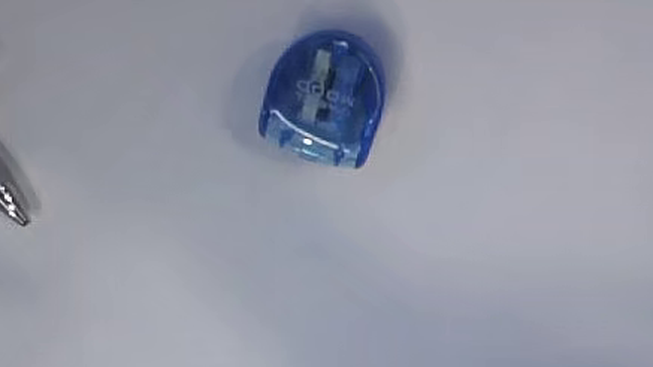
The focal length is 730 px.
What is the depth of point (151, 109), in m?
0.246
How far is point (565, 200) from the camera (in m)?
0.244
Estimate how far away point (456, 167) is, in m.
0.244
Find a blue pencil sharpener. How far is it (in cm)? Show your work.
Location: (325, 97)
Edges: (307, 160), (344, 30)
Size in the image = √((344 - 307)² + (160 - 30)²) = 135 px
True size ≈ 4.0 cm
Depth = focal length × true size / size in the image = 730 × 4.0 / 135 = 21.6 cm
